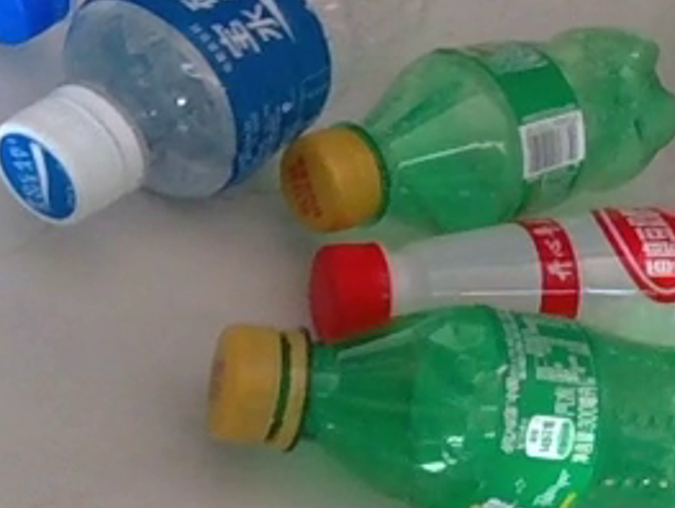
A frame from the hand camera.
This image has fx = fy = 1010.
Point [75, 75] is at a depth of 29.6 cm.
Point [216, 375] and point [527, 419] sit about 7.8 cm from each other.
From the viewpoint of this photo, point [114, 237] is 30.7 cm away.
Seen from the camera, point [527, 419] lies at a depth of 25.1 cm.
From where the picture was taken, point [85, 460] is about 26.5 cm away.
